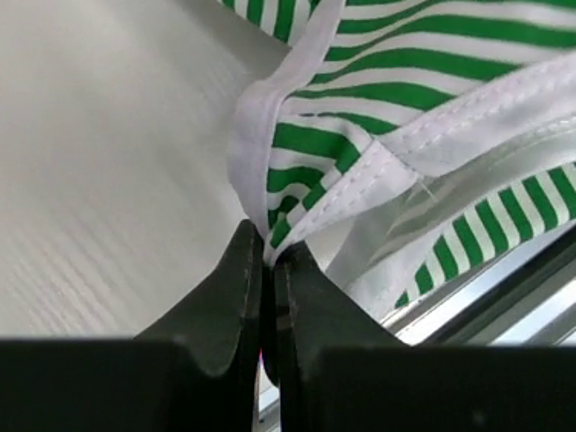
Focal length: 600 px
Between the surface at (445, 11) and the surface at (561, 187), the one that comes first in depth is the surface at (445, 11).
In this image, the depth of the surface at (414, 127) is roughly 127 millimetres.
The range from the camera to the surface at (224, 91) is 220 millimetres.
A straight line from the surface at (224, 91) to the surface at (88, 16) would be 56 millimetres long.
The surface at (561, 187) and the surface at (414, 127) are 101 millimetres apart.
